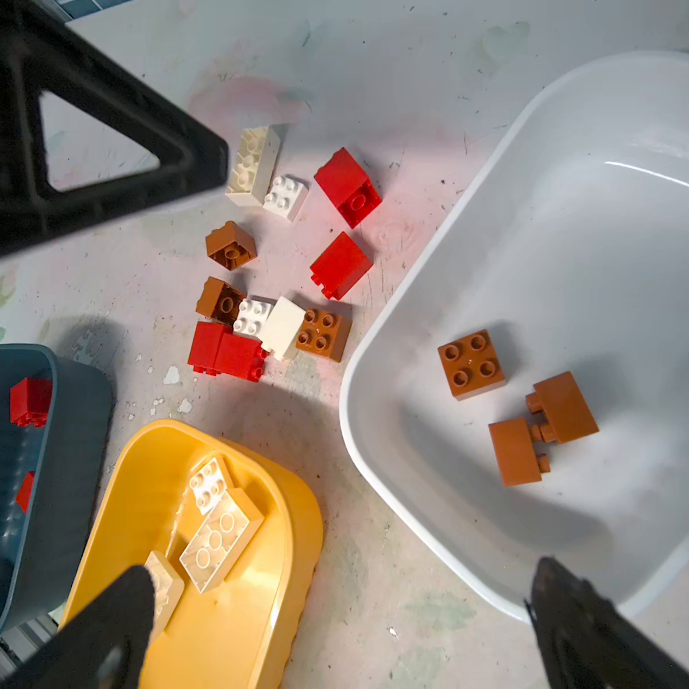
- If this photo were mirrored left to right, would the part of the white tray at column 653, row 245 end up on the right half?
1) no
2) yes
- 1) no
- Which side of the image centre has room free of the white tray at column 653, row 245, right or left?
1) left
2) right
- 1) left
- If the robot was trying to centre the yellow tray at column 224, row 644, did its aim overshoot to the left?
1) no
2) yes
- 1) no
